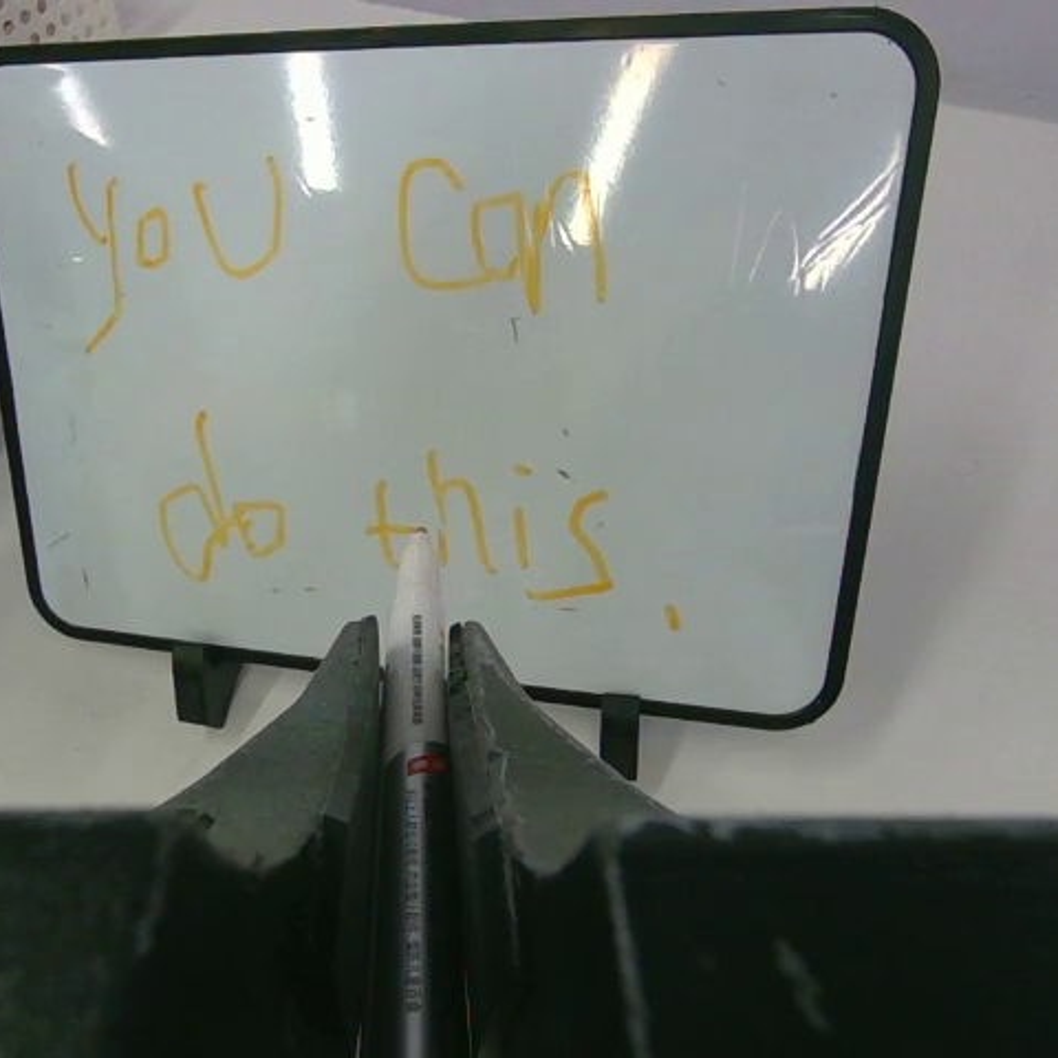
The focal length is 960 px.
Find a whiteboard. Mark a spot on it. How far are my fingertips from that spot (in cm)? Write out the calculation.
Where the fingertips would meet: pixel (417, 639), depth: about 15.0 cm
Whiteboard: pixel (351, 340), depth: about 30.8 cm
Ahead = object depth - fingertip depth = 30.8 - 15.0 = 15.8 cm
Right of the fingertips: about -2.3 cm
Down from the fingertips: about -7.8 cm
Total distance = sqrt(ahead^2 + right^2 + down^2) = sqrt(15.8^2 + (-2.3)^2 + (-7.8)^2) = 17.8 cm
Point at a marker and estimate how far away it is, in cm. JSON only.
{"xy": [415, 937], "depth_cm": 9.0}
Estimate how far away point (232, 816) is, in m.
0.08
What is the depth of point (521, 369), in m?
0.30
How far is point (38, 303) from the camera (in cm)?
33.2
